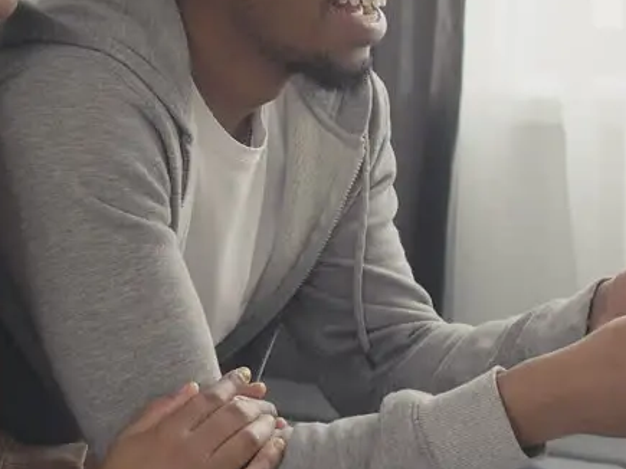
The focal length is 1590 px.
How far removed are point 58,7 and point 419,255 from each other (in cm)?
126

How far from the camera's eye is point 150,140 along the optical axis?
1.27 metres

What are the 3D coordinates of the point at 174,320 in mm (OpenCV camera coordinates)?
(-104, 64, 1195)

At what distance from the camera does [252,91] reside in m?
1.47

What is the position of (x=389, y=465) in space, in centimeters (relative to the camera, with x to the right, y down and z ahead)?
(6, 17, 119)

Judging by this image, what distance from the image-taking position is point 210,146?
1450mm

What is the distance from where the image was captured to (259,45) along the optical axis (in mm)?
1440

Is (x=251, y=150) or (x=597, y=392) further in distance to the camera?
(x=251, y=150)

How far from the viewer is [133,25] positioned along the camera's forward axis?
1.32 m

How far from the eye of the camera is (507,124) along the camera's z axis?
98.0 inches

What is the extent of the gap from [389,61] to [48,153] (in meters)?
1.34

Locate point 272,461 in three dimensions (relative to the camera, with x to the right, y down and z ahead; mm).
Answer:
(-30, 168, 1190)

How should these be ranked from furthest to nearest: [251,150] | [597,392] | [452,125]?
[452,125], [251,150], [597,392]

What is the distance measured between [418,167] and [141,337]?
53.7 inches

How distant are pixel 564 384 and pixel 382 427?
14cm

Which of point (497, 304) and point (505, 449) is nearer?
point (505, 449)

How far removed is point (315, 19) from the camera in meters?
1.43

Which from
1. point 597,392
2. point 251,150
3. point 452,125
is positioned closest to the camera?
point 597,392

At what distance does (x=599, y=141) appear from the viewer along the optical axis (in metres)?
2.39

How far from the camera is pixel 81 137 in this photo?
1.23 meters

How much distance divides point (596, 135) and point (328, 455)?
51.1 inches

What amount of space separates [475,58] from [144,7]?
1.20 metres
